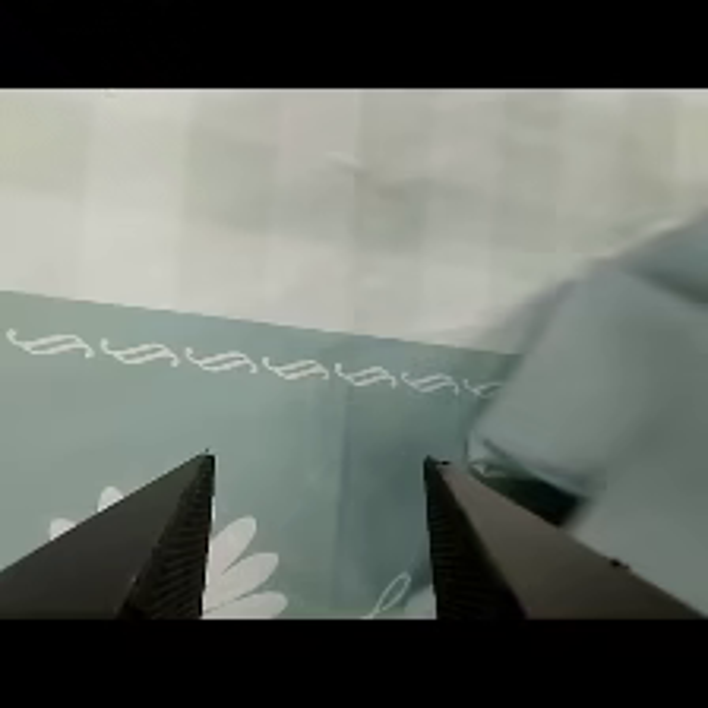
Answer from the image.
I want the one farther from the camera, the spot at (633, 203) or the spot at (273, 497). The spot at (633, 203).
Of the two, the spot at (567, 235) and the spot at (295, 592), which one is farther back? The spot at (567, 235).
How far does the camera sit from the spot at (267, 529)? 0.330 m.
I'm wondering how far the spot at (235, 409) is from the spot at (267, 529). 0.054 m.
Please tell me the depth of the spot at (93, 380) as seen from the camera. 0.301 m.
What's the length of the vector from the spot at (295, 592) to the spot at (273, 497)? 0.044 m.
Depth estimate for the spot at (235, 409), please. 0.325 m.
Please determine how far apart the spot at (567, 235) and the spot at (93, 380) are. 0.248 m.
